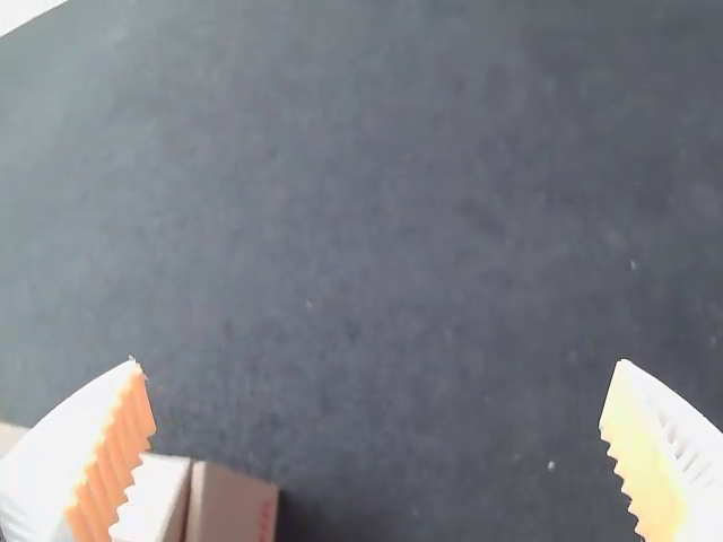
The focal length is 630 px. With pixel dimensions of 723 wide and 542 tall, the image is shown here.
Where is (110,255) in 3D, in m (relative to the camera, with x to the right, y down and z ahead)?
(-0.203, -0.023, 0.449)

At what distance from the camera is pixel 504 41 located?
447 mm

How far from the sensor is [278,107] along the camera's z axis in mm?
472

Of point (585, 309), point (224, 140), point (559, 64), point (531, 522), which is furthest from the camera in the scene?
point (224, 140)

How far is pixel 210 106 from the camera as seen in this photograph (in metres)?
0.496

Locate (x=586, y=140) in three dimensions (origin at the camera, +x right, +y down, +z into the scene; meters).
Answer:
(0.146, -0.097, 0.386)

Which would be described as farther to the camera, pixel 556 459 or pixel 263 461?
pixel 263 461

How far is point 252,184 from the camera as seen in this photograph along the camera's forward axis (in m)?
0.441

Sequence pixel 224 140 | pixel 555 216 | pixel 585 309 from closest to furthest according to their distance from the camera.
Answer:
pixel 585 309, pixel 555 216, pixel 224 140

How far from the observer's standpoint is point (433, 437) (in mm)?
326

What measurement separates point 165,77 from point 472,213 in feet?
1.118

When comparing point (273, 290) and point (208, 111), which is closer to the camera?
point (273, 290)

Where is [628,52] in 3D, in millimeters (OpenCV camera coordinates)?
(201, -181, 413)

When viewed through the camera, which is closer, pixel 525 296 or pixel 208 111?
pixel 525 296

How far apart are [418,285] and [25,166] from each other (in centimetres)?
44.6

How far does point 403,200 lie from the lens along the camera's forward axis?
40.0 centimetres

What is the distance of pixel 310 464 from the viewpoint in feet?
1.104

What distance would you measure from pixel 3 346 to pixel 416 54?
16.58 inches

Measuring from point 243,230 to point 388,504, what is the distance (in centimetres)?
21.2

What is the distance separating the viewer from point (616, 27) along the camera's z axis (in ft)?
1.407

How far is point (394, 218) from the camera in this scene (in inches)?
15.58

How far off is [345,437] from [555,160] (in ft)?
0.718

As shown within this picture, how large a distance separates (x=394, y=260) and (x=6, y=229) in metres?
0.395
